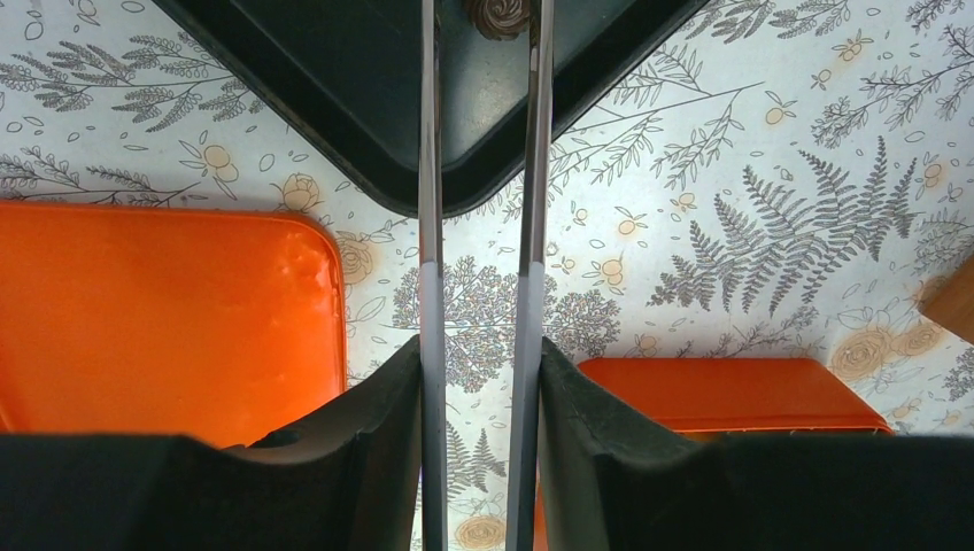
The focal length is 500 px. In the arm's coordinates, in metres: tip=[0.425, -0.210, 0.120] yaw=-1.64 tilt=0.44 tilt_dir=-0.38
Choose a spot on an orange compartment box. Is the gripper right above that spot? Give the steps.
Orange compartment box: at (174, 309)
Going straight down, the gripper lands at: (453, 219)
Error right in the picture ≈ -0.143 m
Error up in the picture ≈ -0.042 m
Picture right, in the arm's axes = (cos(yaw), sin(yaw)) = (cos(-1.64), sin(-1.64)) = (-0.069, -0.998)
Picture up, in the arm's axes = (-sin(yaw), cos(yaw)) = (0.998, -0.069)
Move = error right · picture right + error up · picture up = -0.143 · (-0.069, -0.998) + (-0.042) · (0.998, -0.069) = (-0.032, 0.146) m
Target = tip + move = (0.425, -0.210) + (-0.032, 0.146) = (0.393, -0.064) m
Distance to move = √((-0.032)² + 0.146²) = 0.149 m
Lined up (within 0.02 m)? 0.149 ≥ 0.02, so no
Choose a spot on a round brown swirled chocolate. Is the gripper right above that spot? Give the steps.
Round brown swirled chocolate: at (492, 23)
Going straight down, the gripper lands at: (453, 219)
Error right in the picture ≈ 0.017 m
Error up in the picture ≈ 0.088 m
Picture right, in the arm's axes = (cos(yaw), sin(yaw)) = (cos(-1.64), sin(-1.64)) = (-0.069, -0.998)
Picture up, in the arm's axes = (-sin(yaw), cos(yaw)) = (0.998, -0.069)
Move = error right · picture right + error up · picture up = 0.017 · (-0.069, -0.998) + 0.088 · (0.998, -0.069) = (0.087, -0.023) m
Target = tip + move = (0.425, -0.210) + (0.087, -0.023) = (0.512, -0.233) m
Distance to move = √(0.087² + (-0.023)²) = 0.090 m
Lined up (within 0.02 m)? 0.090 ≥ 0.02, so no
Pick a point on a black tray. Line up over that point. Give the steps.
Black tray: at (323, 54)
Going straight down, the gripper lands at: (453, 219)
Error right in the picture ≈ -0.052 m
Error up in the picture ≈ 0.077 m
Picture right, in the arm's axes = (cos(yaw), sin(yaw)) = (cos(-1.64), sin(-1.64)) = (-0.069, -0.998)
Picture up, in the arm's axes = (-sin(yaw), cos(yaw)) = (0.998, -0.069)
Move = error right · picture right + error up · picture up = -0.052 · (-0.069, -0.998) + 0.077 · (0.998, -0.069) = (0.080, 0.047) m
Target = tip + move = (0.425, -0.210) + (0.080, 0.047) = (0.505, -0.163) m
Distance to move = √(0.080² + 0.047²) = 0.093 m
Already lined up (within 0.02 m)? 0.093 ≥ 0.02, so no
